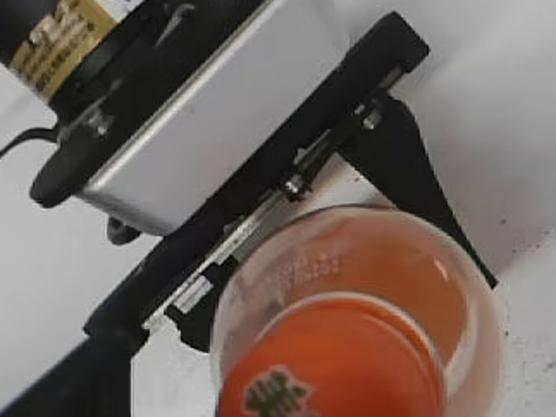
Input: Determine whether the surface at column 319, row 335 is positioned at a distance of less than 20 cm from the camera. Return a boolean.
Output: true
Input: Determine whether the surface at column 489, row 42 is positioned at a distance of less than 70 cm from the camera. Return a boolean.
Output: true
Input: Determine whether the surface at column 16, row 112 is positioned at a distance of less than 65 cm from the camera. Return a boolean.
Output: true
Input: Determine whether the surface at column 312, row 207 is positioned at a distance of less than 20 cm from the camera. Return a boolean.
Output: false
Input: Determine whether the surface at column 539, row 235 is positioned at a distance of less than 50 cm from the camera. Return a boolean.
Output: true
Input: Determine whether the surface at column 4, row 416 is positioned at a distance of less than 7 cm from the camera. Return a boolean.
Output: false
